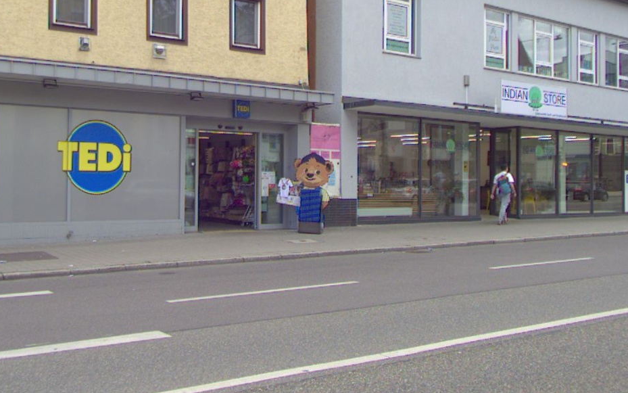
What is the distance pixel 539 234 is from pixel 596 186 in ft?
38.0

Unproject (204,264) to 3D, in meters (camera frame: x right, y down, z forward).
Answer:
(-1.78, 1.06, 10.72)

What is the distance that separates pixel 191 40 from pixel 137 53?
57.6 inches

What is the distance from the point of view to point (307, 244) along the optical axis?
13.3 m

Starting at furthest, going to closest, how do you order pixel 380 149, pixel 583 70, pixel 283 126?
pixel 380 149 > pixel 583 70 > pixel 283 126

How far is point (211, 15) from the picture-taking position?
50.5 feet

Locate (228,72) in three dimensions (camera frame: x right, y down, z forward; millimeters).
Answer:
(-2059, -2837, 15701)

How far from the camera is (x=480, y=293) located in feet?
27.3

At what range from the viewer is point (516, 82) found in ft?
70.9

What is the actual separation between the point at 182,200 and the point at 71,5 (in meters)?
4.83

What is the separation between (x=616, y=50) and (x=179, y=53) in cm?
2173

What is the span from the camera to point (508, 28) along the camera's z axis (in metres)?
23.1

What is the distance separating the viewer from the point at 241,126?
16.3 metres

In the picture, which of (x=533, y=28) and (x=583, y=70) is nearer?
(x=533, y=28)

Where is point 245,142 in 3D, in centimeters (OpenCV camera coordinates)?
(-186, -139, 1779)

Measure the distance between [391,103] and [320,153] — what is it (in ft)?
7.47

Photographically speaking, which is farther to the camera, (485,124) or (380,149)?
(380,149)

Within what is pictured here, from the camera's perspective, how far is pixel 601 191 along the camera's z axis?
28.5 meters

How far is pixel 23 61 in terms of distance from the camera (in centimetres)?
1158

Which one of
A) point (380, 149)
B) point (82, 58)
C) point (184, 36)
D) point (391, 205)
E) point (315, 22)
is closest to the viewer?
point (82, 58)

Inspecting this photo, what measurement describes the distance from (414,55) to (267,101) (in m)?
5.69

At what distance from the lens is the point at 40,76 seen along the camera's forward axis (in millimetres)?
12284
